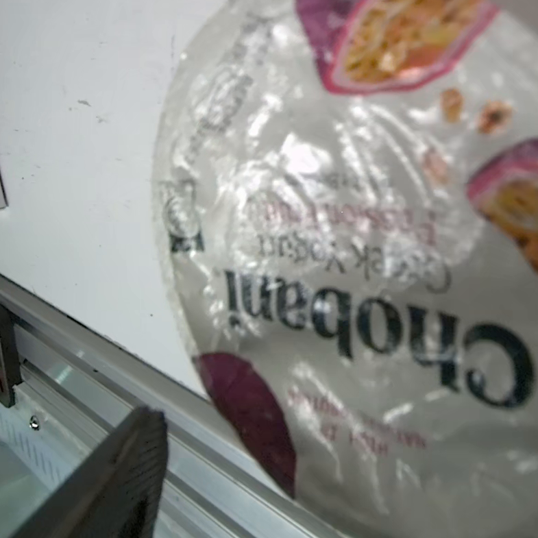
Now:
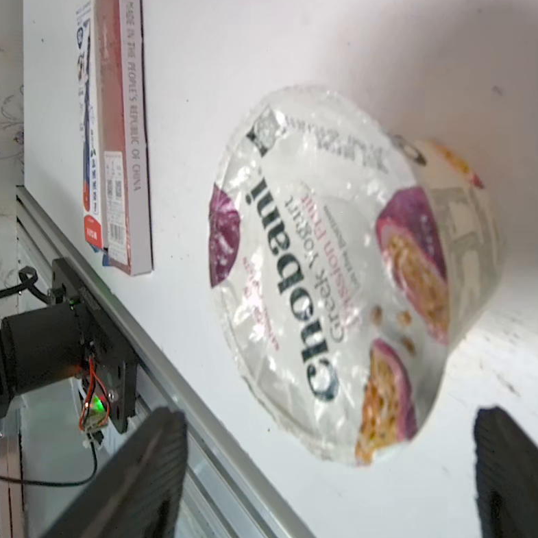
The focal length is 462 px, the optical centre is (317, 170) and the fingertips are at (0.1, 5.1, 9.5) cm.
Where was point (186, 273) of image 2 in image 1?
[47, 190]
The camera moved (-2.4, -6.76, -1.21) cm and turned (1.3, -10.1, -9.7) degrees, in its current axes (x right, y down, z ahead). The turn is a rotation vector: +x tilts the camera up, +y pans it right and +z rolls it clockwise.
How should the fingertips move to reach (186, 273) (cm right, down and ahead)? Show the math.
Match in image 1: (47, 190)
Lens distortion: small
With the camera's turn undone = (47, 190) rotated by (-1.3, 10.1, 9.7) degrees = (146, 163)
Shift in y = 163 - 273 = -110 px
Pixels from centre = 163 - 170 = -7 px
Depth = (focal length × move down - pixels from centre × move ahead) / shift = (462 × (-6.76) - (-7) × (-1.21)) / (-110) = (-3123.12 - 8.47) / (-110) = -3131.59 / (-110) = 28.5 cm
Right of the camera ≈ -8.1 cm
Down from the camera ≈ 5.9 cm
Offset = (right, down, depth) - fingertips = (-8.1, 5.9, 28.5) - (0.1, 5.1, 9.5) = (-8.2, 0.8, 19.0) cm
Between the fingers? no
